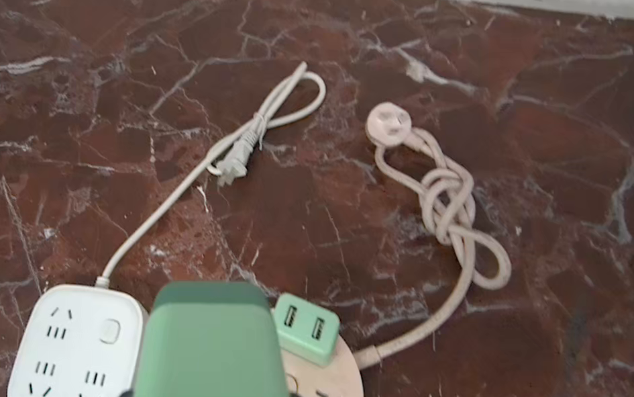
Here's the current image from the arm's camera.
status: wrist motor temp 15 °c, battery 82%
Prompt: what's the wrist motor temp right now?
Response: the wrist motor temp is 15 °c.

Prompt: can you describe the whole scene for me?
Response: a white power strip and a pale pink one sit near the bottom of a dark red marbled surface with light veins. the white cord is folded and tied near its plug, while the pink cord is loosely knotted. a big green block shape sits between the strips, and a smaller green piece with two usb ports is by the pink one.

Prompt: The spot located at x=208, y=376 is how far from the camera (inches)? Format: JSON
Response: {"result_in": 2.9}

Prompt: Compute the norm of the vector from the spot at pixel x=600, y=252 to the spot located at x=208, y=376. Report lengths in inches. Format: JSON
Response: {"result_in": 15.9}

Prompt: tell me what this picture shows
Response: two power strips with their cords lying on a reddish-brown marbled surface, with a green block shape in front at the bottom.

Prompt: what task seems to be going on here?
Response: handling power strips and their cords

